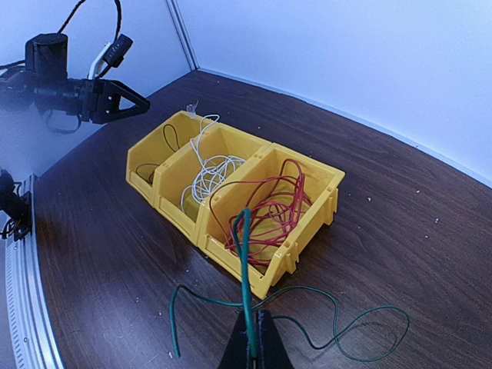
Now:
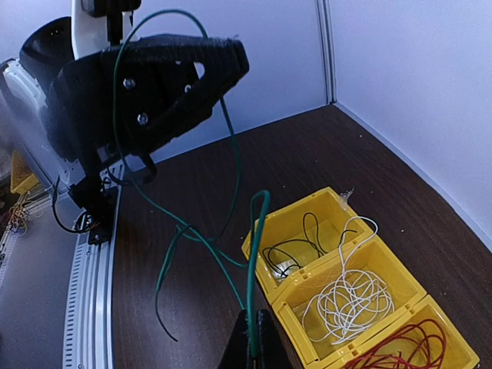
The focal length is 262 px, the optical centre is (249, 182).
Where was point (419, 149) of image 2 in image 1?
[265, 71]
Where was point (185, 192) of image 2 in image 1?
[82, 169]
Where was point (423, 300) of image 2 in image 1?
[269, 147]
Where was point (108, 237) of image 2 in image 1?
[29, 228]
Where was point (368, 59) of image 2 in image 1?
[208, 19]
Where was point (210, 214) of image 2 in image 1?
[103, 174]
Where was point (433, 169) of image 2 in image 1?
[281, 81]
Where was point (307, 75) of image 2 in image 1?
[167, 52]
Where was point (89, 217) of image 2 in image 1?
[12, 223]
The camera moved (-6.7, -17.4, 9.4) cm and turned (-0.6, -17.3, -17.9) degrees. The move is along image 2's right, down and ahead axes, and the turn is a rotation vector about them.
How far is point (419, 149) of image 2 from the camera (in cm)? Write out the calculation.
In image 1: (265, 71)
Lens distortion: too large to triangulate
Depth by eye ≈ 51.7 cm
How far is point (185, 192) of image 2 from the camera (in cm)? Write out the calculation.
In image 1: (82, 169)
Lens distortion: too large to triangulate
Depth by eye ≈ 62.0 cm
